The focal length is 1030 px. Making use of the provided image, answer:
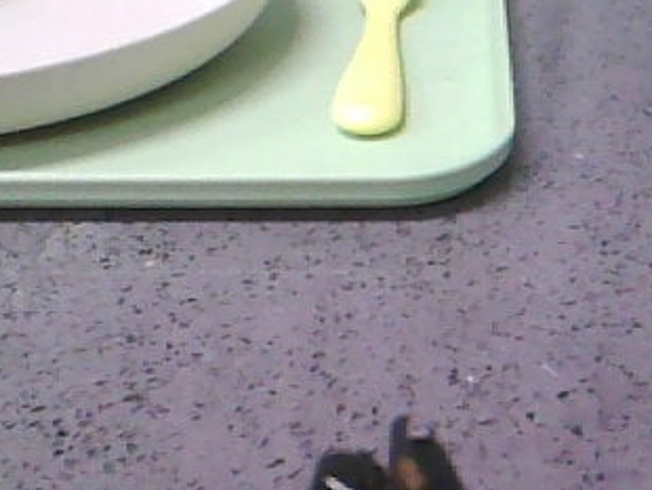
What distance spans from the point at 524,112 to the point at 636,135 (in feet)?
0.12

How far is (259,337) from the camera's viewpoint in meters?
0.24

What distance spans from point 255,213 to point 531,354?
9.6 cm

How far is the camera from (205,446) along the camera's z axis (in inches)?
8.40

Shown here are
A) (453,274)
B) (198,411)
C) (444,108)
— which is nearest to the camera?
(198,411)

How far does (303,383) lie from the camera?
0.23m

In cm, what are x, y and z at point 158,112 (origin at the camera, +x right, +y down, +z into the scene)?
(-5.6, -4.4, 35.0)

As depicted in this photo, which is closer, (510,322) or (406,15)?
(510,322)

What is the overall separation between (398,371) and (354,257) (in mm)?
47

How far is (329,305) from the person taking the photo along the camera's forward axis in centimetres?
25.1

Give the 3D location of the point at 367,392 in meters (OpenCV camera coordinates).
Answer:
(0.009, 0.032, 0.223)

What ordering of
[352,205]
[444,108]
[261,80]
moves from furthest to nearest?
[261,80] > [444,108] > [352,205]

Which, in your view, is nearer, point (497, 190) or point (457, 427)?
point (457, 427)

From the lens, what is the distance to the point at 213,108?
34.8 cm

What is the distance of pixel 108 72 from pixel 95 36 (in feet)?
0.33

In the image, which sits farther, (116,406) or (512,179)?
(512,179)

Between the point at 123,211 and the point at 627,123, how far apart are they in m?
0.16

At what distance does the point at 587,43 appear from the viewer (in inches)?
14.88

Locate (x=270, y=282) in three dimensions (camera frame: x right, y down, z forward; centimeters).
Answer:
(-1.4, 1.0, 26.2)

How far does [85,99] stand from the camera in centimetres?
31.9

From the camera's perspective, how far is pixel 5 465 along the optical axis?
8.40 inches

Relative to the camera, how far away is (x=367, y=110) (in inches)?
12.75

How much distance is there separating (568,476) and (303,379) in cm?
6.2
